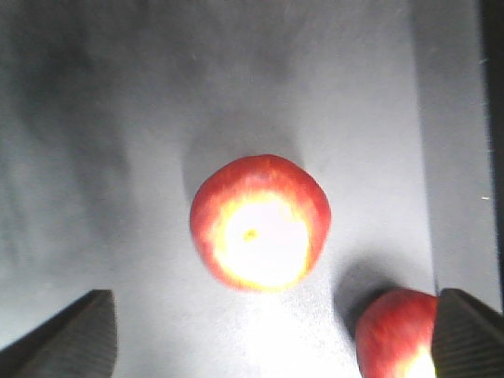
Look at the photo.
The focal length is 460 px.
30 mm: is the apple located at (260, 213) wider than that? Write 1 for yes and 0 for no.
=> 1
